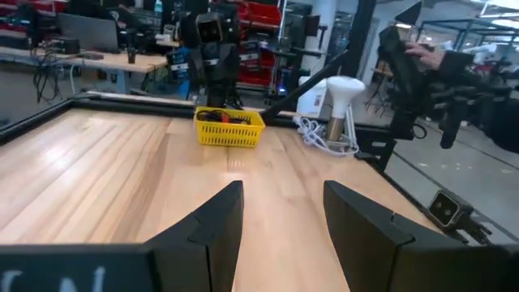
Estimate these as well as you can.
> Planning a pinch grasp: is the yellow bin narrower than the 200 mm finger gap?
yes
